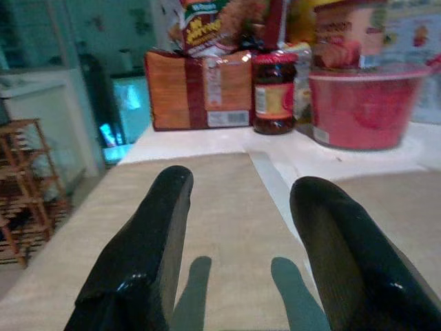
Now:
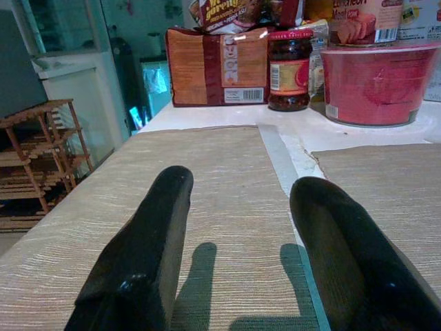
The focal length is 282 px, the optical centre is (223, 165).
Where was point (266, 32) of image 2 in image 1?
[249, 55]
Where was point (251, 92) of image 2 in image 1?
[236, 115]
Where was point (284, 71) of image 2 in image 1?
[270, 95]
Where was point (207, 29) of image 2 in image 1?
[188, 52]
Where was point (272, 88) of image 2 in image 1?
[258, 111]
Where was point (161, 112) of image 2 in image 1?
[142, 138]
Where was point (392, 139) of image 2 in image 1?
[386, 165]
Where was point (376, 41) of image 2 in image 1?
[362, 66]
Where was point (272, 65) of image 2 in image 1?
[257, 88]
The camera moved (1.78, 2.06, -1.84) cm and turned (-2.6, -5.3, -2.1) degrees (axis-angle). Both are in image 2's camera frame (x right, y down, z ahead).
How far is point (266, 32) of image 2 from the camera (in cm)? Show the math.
Same point in image 1: (249, 55)
Lens distortion: small
With the camera's turn undone = (249, 55) rotated by (2.6, 5.3, 2.1) degrees = (281, 40)
Shift in x = 281 - 266 = 15 px
Pixels from centre = 281 - 223 = 58 px
Depth = (focal length * move right - pixels from centre * move ahead) / shift = (282 * 1.78 - 58 * (-1.84)) / 15 = (501.96 - (-106.72)) / 15 = 608.68 / 15 = 40.6 cm
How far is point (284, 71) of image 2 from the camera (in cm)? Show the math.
Same point in image 1: (270, 95)
Lens distortion: small
With the camera's turn undone = (270, 95) rotated by (2.6, 5.3, 2.1) degrees = (301, 82)
Shift in x = 301 - 284 = 17 px
Pixels from centre = 301 - 223 = 78 px
Depth = (focal length * move right - pixels from centre * move ahead) / shift = (282 * 1.78 - 78 * (-1.84)) / 17 = (501.96 - (-143.52)) / 17 = 645.48 / 17 = 38.0 cm
